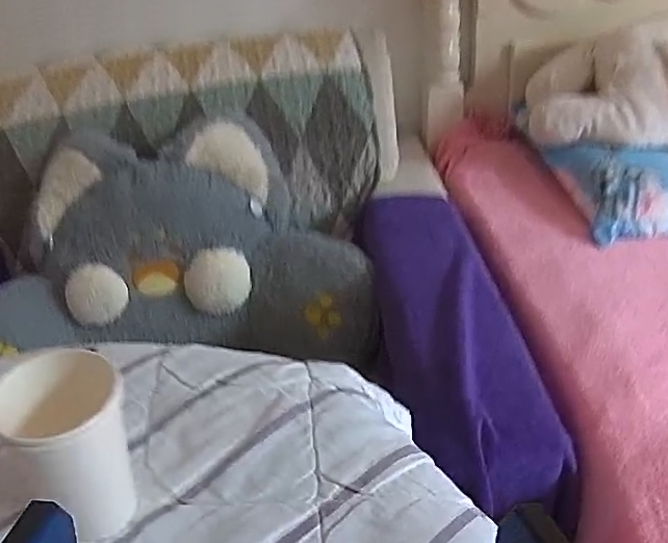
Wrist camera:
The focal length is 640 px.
Where along the depth axis is the spot at pixel (x=155, y=334), counting from the camera, in cm? A rough figure will do. Say it as you would aloud. Ninety centimetres.
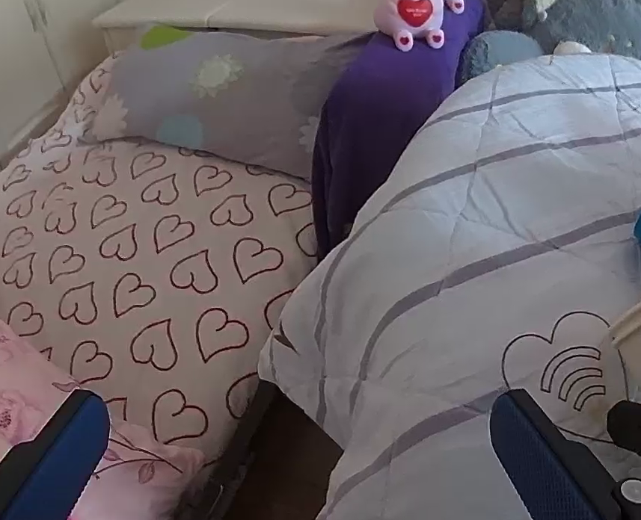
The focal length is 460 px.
Where along the depth axis is the spot at pixel (x=167, y=33), counting from the camera, in cm? A rough figure will do. Say it as you would aloud. One hundred seven centimetres.
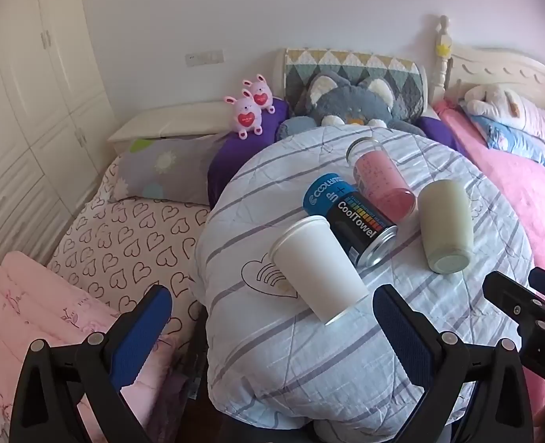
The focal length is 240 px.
Where along the depth axis is the spot at pixel (x=379, y=272), counting from the camera, in cm? A rough figure will do. Say it as you would aloud. Twenty-seven centimetres.
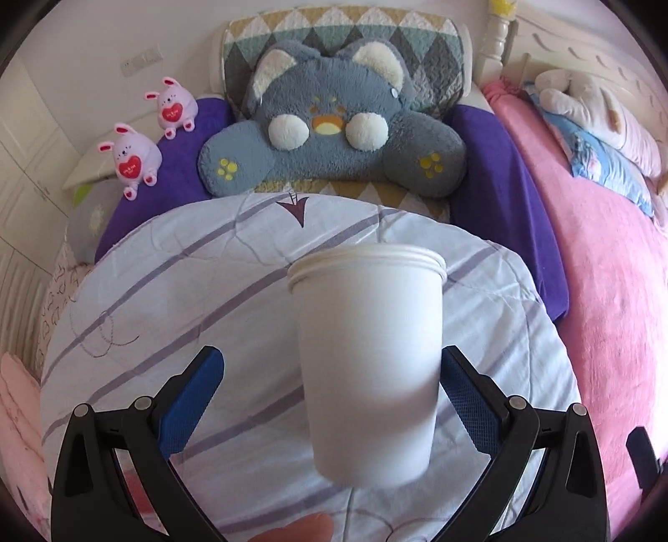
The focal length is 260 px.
Where along the depth axis is the spot at pixel (x=385, y=146), counting from the camera, in cm? A rough figure will do. Say it as you would aloud. Fifty-two centimetres.
